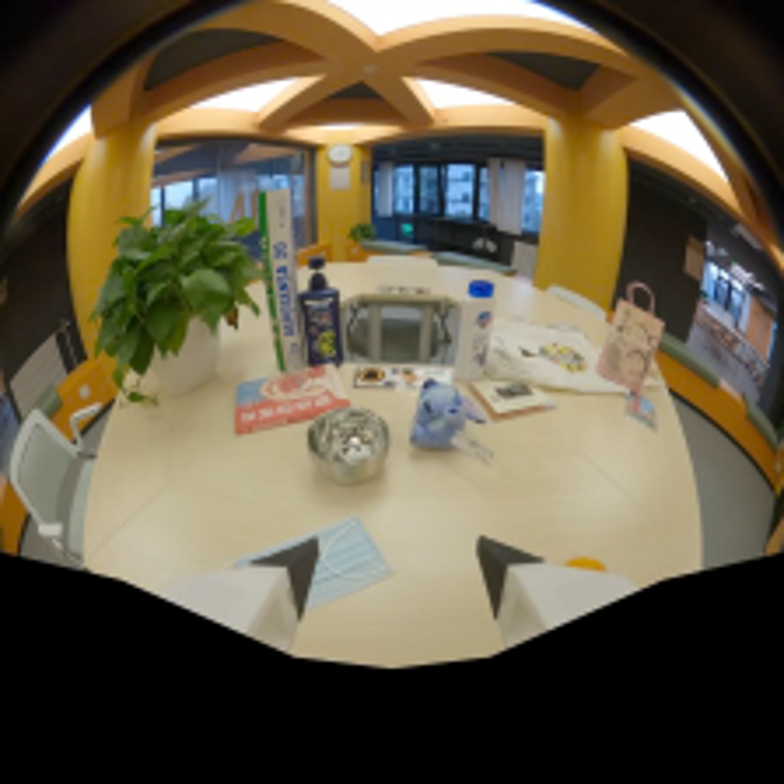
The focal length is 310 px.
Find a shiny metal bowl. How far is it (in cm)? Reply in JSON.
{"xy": [348, 446], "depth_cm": 42.1}
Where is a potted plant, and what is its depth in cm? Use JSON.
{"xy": [166, 288], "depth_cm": 35.6}
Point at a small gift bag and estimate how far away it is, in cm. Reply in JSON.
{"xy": [635, 334], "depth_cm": 57.6}
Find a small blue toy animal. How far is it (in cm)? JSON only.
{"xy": [442, 411], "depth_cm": 42.4}
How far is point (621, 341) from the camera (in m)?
0.608
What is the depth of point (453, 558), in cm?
31.6
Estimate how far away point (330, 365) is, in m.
0.628
